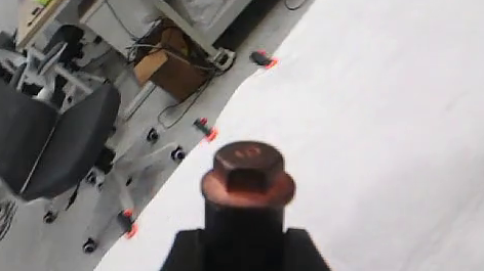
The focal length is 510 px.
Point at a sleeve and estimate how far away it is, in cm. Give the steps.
Position in the image: (243, 268)
Edge pixels: (202, 258), (282, 261)
Size in pixels = √((282 - 202)² + (261 - 258)²) = 80 px
Actual size ≈ 1.6 cm
Distance = focal length × actual size / size in pixels = 510 × 1.6 / 80 = 10.2 cm
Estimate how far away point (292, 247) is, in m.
0.104
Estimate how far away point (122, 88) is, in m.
3.387
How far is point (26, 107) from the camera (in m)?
2.451
